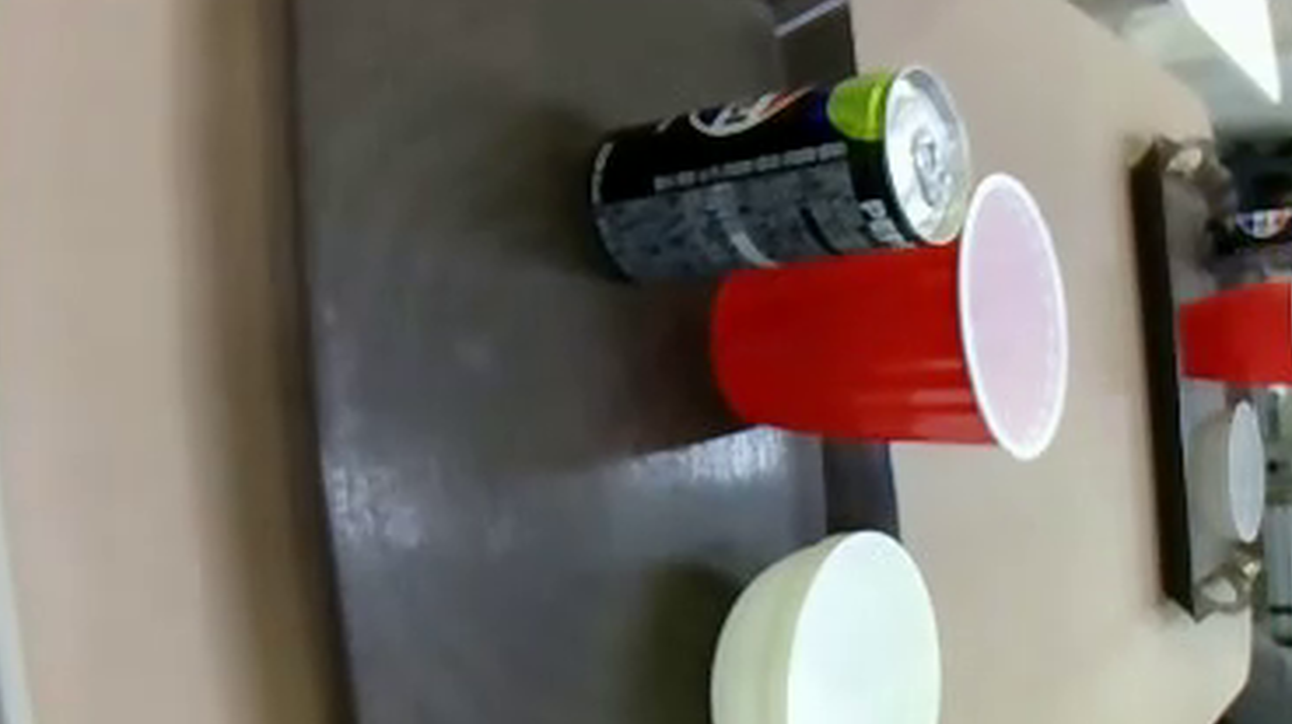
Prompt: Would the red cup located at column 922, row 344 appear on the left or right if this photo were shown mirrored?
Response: Left

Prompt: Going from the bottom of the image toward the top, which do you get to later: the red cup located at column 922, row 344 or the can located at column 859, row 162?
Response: The can

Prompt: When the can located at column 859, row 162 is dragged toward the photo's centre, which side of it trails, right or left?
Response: Right

